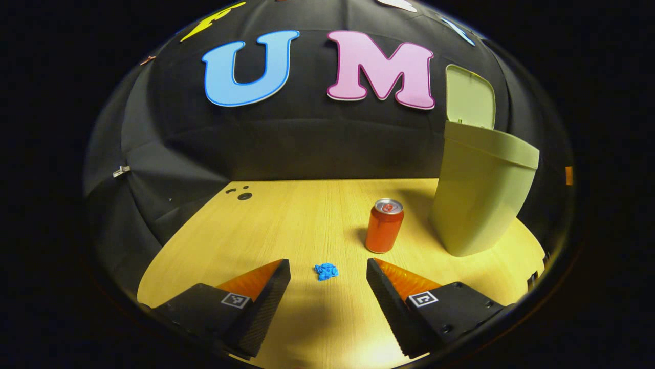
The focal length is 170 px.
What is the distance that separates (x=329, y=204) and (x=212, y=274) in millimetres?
387

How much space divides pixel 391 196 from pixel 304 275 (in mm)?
399

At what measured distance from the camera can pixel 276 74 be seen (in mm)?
358

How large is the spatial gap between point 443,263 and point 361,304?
0.638 feet

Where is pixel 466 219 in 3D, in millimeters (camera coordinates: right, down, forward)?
(254, 64, 227)

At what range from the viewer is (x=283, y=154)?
55.6cm

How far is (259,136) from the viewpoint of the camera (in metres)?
0.499

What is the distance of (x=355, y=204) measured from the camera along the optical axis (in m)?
0.494

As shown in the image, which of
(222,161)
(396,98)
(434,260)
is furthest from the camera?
(222,161)

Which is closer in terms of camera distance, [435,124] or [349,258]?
[349,258]

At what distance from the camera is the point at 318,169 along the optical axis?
0.604m

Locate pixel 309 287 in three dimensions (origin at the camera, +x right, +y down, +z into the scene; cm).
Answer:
(-3.6, 19.1, 23.6)

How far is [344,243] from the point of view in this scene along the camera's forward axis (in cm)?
34.3

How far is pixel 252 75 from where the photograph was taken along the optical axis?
13.68 inches

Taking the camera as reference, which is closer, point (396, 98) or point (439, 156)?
point (396, 98)

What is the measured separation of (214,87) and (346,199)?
0.631m

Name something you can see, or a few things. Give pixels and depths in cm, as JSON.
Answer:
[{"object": "small blue crumpled paper wad", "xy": [326, 271], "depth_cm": 25.4}, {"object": "red metal pop can", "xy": [384, 226], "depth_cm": 27.2}]

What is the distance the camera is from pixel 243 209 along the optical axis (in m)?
0.472
